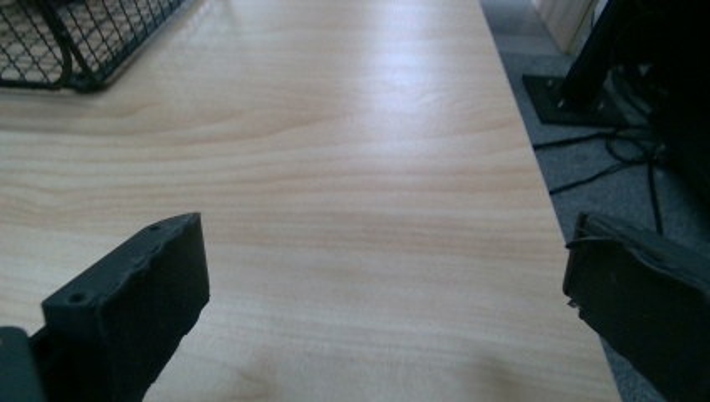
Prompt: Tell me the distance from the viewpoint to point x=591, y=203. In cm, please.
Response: About 108.5 cm.

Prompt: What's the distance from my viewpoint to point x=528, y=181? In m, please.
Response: I'd estimate 0.162 m.

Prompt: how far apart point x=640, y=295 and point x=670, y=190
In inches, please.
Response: roughly 55.3 in

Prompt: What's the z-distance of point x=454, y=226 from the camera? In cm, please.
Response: Looks like 14.6 cm.

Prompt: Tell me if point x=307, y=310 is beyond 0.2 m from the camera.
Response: nope

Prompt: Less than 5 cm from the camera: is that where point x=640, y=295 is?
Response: nope

